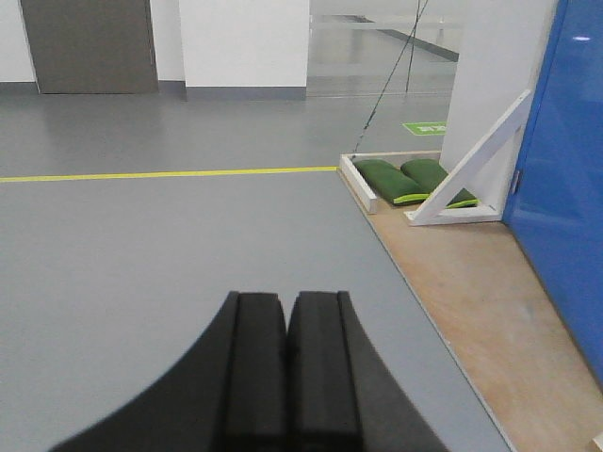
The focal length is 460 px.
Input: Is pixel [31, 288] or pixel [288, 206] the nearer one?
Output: Pixel [31, 288]
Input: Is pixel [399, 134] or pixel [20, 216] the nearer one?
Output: Pixel [20, 216]
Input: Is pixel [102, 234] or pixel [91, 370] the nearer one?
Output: Pixel [91, 370]
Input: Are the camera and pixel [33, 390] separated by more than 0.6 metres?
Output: Yes
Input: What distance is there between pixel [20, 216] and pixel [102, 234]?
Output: 0.42 metres
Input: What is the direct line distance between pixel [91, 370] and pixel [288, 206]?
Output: 1.08 metres
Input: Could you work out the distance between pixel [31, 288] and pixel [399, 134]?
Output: 2.28 metres
